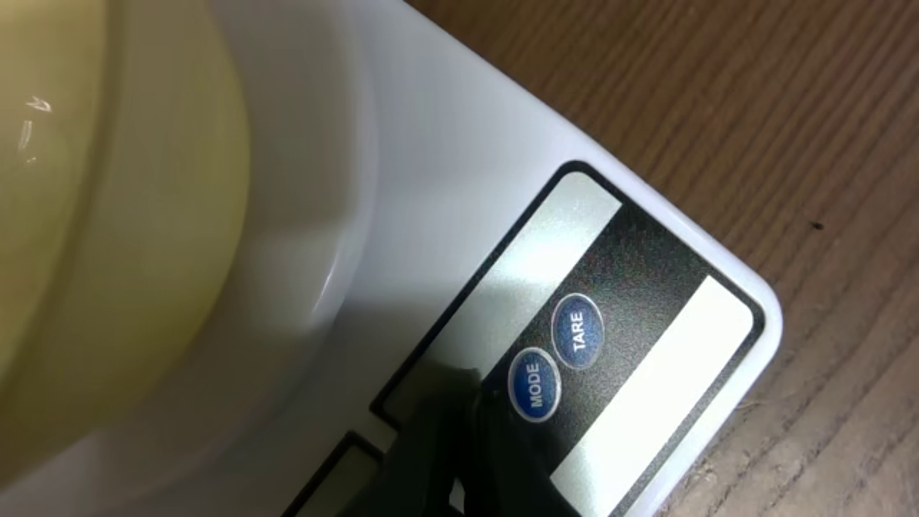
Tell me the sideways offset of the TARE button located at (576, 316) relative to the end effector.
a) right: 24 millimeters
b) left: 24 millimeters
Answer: a)
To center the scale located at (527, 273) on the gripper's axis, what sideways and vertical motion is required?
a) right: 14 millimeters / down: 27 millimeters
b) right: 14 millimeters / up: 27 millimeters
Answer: b)
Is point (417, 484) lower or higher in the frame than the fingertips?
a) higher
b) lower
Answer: b)
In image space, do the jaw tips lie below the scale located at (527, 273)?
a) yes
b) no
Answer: a)
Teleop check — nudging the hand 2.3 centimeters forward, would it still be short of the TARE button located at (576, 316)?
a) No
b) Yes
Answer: a)
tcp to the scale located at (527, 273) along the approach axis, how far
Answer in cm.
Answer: 1.5 centimeters
